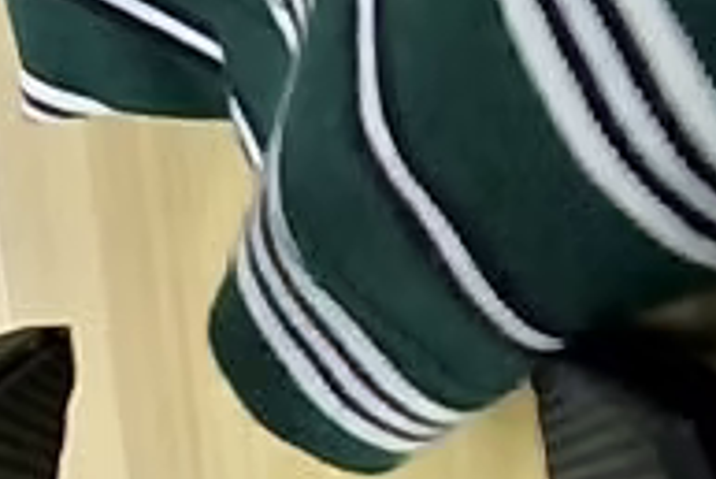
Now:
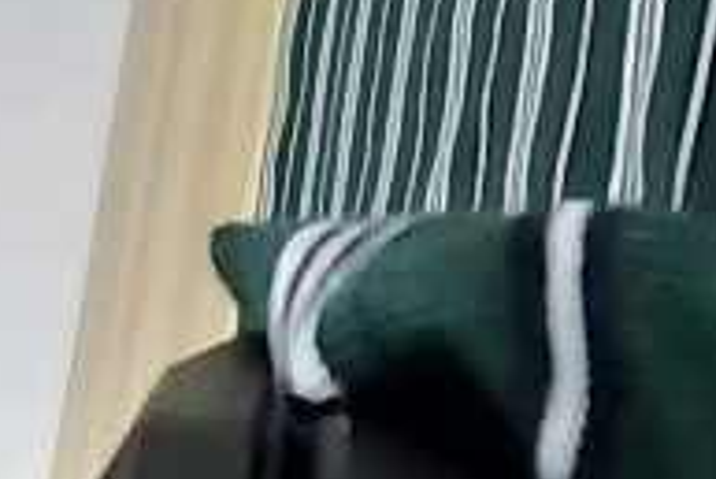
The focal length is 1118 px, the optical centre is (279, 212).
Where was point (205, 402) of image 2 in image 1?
on the gripper
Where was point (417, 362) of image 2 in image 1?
moved
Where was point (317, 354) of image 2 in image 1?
moved
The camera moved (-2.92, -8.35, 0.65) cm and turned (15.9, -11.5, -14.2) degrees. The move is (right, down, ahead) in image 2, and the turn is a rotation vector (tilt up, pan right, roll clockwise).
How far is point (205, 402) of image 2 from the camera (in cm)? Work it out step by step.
In image 1: it moves with the camera, so can't triangulate
Depth by eye ≈ 7.0 cm
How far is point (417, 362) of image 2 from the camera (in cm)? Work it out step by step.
In image 1: it moved, so can't triangulate
Depth by eye ≈ 7.0 cm
